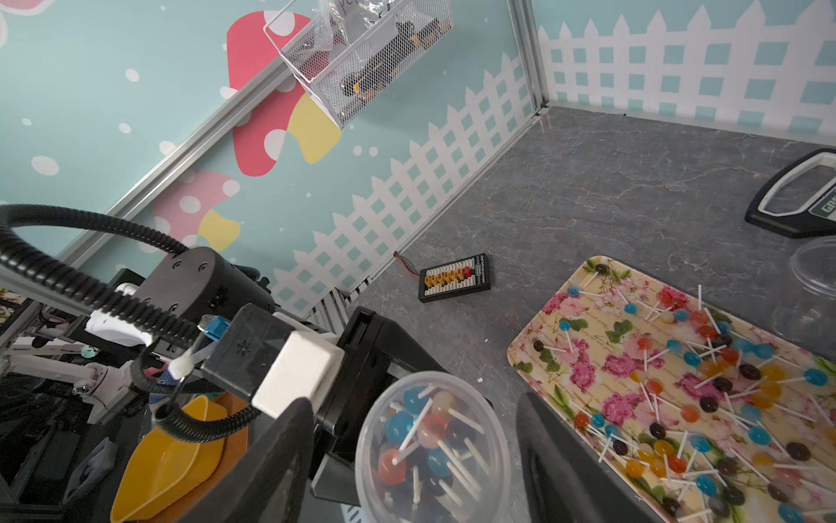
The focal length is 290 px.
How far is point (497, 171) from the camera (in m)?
0.710
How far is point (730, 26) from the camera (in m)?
0.431
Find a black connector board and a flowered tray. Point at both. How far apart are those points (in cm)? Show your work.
Black connector board: at (463, 276), depth: about 56.0 cm
Flowered tray: at (588, 380), depth: about 38.2 cm
Difference across the image: about 17.4 cm
Depth difference = 56.0 - 38.2 = 17.8 cm
Total distance = sqrt(difference across the image^2 + depth difference^2) = sqrt(17.4^2 + 17.8^2) = 24.9 cm
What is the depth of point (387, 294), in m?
0.663
